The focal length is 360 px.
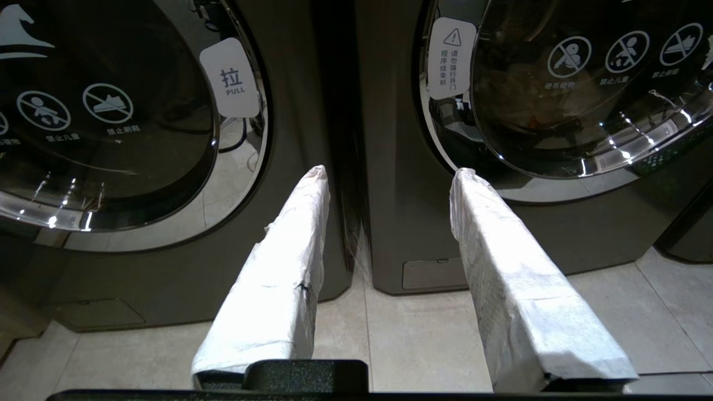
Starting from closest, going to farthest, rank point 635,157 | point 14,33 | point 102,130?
point 14,33, point 102,130, point 635,157

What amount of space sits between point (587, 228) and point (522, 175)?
10.52 inches

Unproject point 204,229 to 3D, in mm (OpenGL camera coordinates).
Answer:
(-257, -44, -599)

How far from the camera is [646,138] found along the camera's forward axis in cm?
56.2

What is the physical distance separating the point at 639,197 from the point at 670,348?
335 mm

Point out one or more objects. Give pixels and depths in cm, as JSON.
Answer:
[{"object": "unnumbered washer", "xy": [140, 140], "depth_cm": 48.4}]

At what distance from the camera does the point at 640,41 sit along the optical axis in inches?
17.72

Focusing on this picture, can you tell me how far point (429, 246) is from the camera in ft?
2.351

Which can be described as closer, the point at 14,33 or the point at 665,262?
the point at 14,33

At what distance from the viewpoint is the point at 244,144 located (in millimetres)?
498

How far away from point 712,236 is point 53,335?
1530 millimetres

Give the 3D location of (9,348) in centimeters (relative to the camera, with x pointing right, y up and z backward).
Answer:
(-81.3, -34.1, -82.9)

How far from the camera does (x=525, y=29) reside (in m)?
0.426

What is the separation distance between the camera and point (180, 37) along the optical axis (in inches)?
15.53

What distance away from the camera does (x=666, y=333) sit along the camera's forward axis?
2.461ft

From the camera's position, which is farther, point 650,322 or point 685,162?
point 650,322

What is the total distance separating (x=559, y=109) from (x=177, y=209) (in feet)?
1.943

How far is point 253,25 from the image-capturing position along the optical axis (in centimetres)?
40.0
